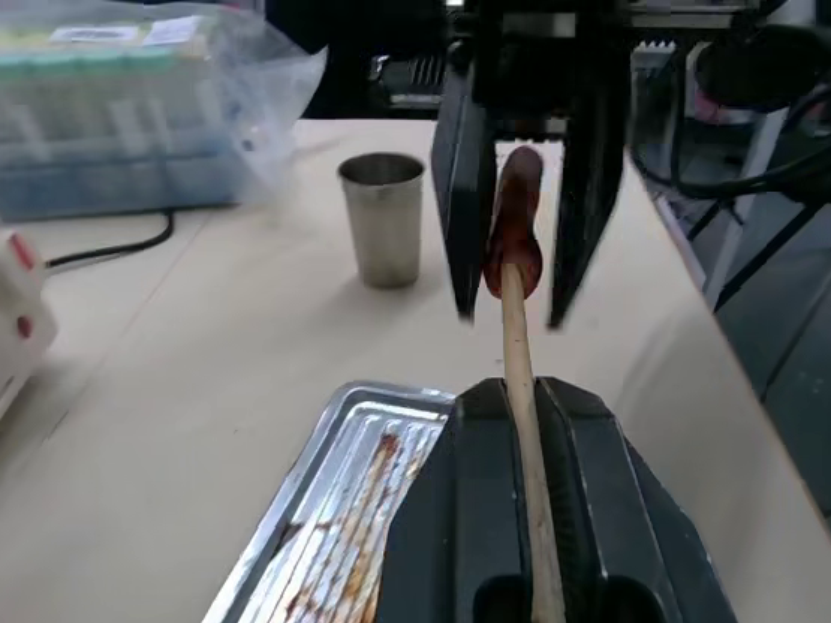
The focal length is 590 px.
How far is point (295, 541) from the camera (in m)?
0.27
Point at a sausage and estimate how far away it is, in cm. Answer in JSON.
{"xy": [514, 216], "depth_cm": 14.1}
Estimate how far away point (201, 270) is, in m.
0.46
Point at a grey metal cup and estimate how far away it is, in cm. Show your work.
Location: (384, 216)
Edges: (381, 153), (381, 288)
Size in pixels = 288 - 153 = 135 px
Actual size ≈ 9.8 cm
Depth = focal length * actual size / size in pixels = 590 * 9.8 / 135 = 42.8 cm
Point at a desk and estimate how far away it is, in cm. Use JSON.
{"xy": [180, 360], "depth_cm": 37.7}
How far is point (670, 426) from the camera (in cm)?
33.2
